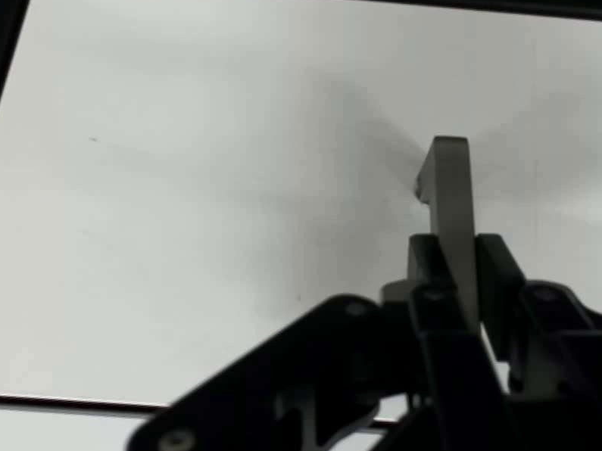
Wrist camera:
* **pixel [132, 318] distance from lens:** 198 mm
* **direct distance pixel [180, 72]–pixel [132, 318]:** 97 mm
* **direct distance pixel [453, 98]–pixel [74, 247]:** 152 mm
